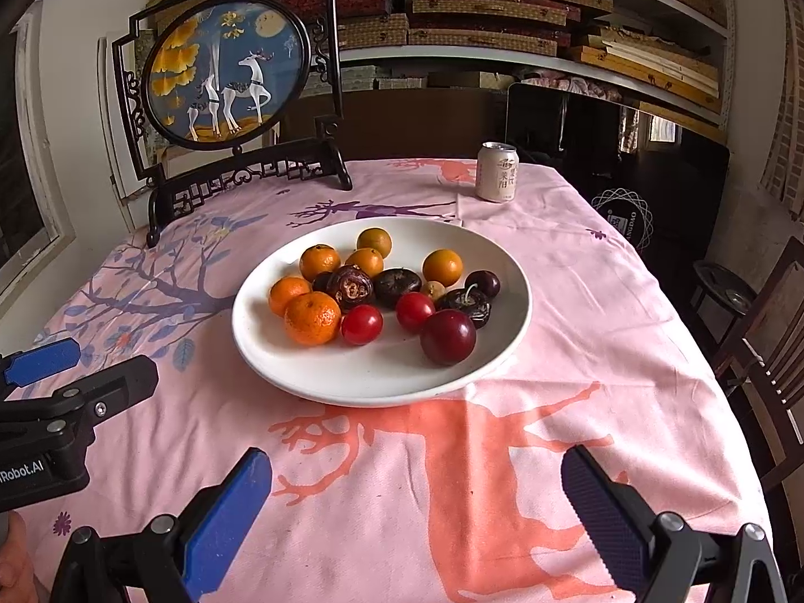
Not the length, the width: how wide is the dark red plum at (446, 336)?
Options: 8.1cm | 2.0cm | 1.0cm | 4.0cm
4.0cm
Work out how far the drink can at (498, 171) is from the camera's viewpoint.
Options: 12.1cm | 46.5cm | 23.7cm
46.5cm
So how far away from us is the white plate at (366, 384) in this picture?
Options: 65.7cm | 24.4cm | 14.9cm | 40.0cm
24.4cm
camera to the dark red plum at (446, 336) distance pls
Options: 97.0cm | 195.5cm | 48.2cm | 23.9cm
23.9cm
